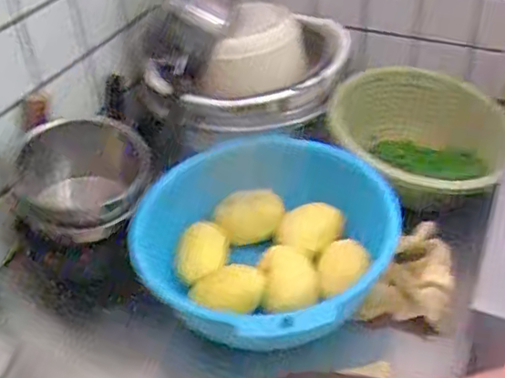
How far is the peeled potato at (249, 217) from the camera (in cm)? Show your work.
Edges: (213, 214), (284, 214)
True size ≈ 9.7 cm
Size in pixels = 284 − 213 = 71 px
Focal length ≈ 610 px
Distance from the camera = focal length × true size / size in pixels = 610 × 9.7 / 71 = 83.3 cm
